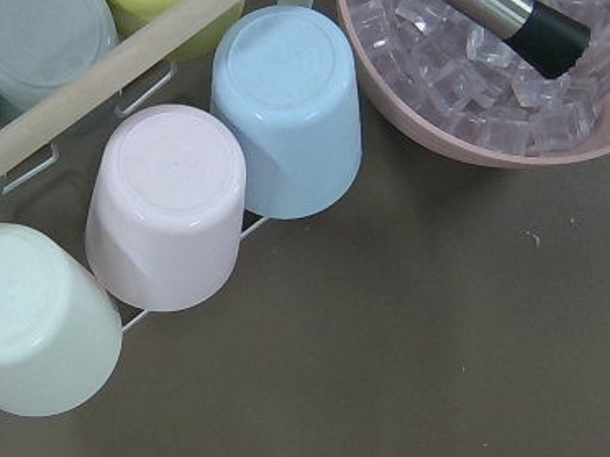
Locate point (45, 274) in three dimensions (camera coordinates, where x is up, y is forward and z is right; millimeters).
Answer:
(-17, 281, -98)

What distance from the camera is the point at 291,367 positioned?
0.448m

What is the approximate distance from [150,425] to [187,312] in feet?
0.226

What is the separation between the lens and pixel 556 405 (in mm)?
466

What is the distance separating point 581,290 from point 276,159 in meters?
0.246

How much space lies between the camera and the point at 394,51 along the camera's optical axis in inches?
16.94

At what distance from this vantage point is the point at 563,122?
0.438m

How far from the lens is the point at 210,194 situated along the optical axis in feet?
0.973

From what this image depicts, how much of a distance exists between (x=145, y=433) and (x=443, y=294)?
0.196 meters

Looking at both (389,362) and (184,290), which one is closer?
(184,290)

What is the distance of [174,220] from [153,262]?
0.030 meters

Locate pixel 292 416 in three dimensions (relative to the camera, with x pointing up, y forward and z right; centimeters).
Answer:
(-11.0, 44.3, -0.7)

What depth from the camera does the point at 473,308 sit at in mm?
470

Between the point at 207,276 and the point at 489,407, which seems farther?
the point at 489,407

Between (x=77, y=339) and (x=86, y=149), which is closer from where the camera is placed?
(x=77, y=339)

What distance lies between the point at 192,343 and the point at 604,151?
242 mm

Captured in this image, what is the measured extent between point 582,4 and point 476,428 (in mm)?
250

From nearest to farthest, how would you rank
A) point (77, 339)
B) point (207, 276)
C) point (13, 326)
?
1. point (13, 326)
2. point (77, 339)
3. point (207, 276)

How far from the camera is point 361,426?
0.448 metres

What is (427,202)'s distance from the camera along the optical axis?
0.477 m

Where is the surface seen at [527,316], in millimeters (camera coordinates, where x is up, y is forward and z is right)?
(-54, 473, 133)

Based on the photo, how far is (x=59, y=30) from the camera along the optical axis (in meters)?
0.302

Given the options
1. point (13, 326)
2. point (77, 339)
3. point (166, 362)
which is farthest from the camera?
point (166, 362)
